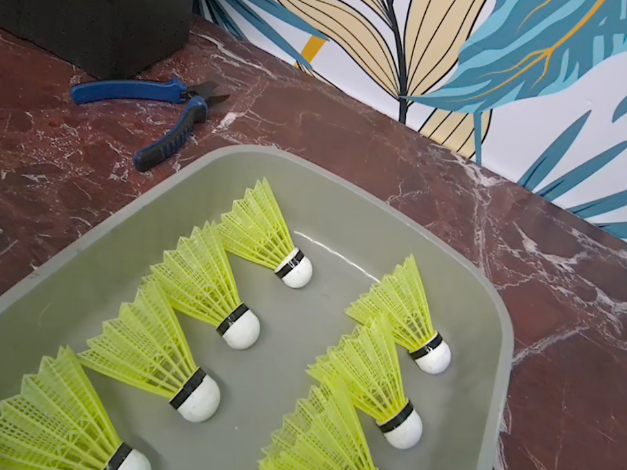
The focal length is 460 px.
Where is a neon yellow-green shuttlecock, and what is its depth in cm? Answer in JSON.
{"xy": [194, 275], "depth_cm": 30.1}
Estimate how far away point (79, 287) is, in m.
0.282
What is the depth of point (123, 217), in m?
0.296
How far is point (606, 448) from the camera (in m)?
0.351
